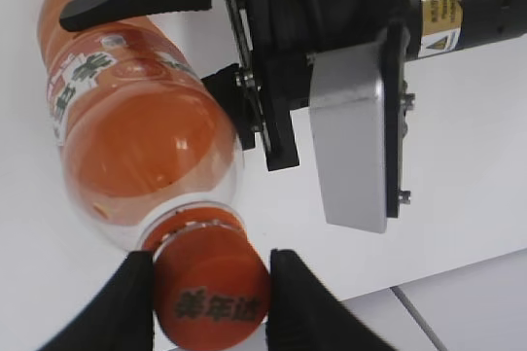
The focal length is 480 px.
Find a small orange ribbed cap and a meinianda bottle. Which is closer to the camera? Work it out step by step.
Small orange ribbed cap: pixel (211, 287), depth ≈ 11.0 cm
Meinianda bottle: pixel (139, 140), depth ≈ 13.9 cm
Comparison: 11.0 < 13.9
Closer: small orange ribbed cap
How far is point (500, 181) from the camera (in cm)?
51.9
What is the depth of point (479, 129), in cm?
46.6
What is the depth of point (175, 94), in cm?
15.1
